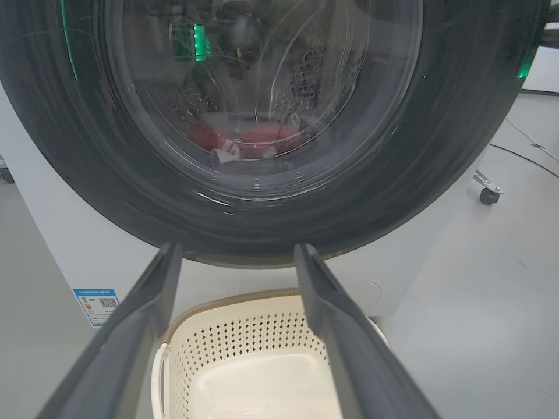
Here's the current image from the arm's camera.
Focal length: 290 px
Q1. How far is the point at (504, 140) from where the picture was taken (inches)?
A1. That's 62.1 inches.

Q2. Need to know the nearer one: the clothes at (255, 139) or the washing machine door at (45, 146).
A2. It looks like the washing machine door is nearer.

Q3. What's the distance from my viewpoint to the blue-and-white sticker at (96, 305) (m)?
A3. Close to 0.418 metres.

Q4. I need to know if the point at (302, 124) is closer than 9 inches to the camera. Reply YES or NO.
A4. NO

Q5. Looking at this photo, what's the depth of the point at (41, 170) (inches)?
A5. Estimated at 10.9 inches.

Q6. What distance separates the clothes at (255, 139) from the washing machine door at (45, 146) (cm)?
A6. The distance is about 24.9 centimetres.

